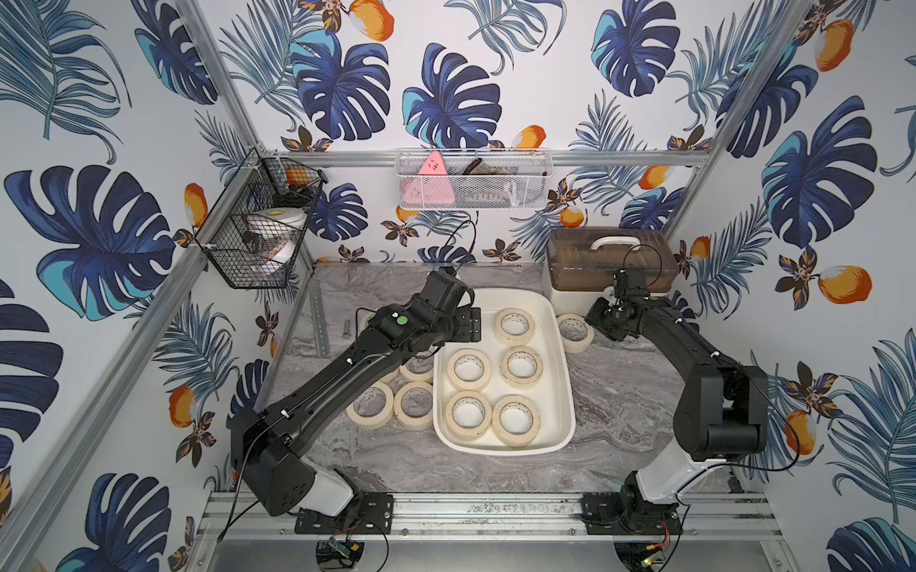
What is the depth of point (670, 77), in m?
0.81
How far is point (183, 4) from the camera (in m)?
0.69
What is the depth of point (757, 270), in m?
0.82
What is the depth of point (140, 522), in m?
0.60
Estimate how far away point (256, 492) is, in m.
0.43
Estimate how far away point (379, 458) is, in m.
0.84
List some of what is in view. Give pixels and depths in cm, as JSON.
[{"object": "cream tape roll", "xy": [521, 367], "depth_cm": 97.5}, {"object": "cream tape roll", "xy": [468, 369], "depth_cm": 97.3}, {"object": "perforated metal DIN rail", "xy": [315, 289], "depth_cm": 117.7}, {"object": "black wire basket", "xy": [255, 229], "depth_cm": 82.0}, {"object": "pink triangle in basket", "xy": [432, 186], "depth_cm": 89.9}, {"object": "white object in black basket", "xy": [269, 232], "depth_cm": 82.3}]
